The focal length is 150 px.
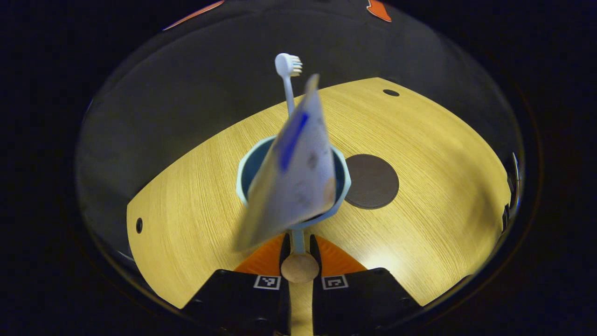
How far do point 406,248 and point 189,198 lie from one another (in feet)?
1.239

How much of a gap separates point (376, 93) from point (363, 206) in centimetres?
38.0

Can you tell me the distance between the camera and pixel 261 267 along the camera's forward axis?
0.264ft

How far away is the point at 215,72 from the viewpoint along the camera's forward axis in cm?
20.0

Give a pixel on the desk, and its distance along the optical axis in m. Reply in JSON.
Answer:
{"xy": [387, 261], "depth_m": 0.130}

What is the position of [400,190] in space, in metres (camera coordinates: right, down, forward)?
(0.151, 0.031, 0.180)

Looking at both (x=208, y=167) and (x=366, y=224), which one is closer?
(x=366, y=224)

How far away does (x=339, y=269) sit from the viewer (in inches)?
3.03

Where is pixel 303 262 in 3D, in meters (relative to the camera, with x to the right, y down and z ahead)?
(0.004, 0.075, 0.090)

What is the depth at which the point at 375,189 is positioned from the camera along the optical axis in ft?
0.619

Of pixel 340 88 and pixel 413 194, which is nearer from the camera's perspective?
pixel 413 194

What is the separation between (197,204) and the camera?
0.741ft

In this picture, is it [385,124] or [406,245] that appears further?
[385,124]

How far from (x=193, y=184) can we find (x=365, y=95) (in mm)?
493

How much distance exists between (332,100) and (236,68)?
246mm

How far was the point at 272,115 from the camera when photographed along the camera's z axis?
33.4 cm

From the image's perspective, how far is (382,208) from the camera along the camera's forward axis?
173 millimetres

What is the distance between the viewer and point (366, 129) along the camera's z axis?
0.843 feet
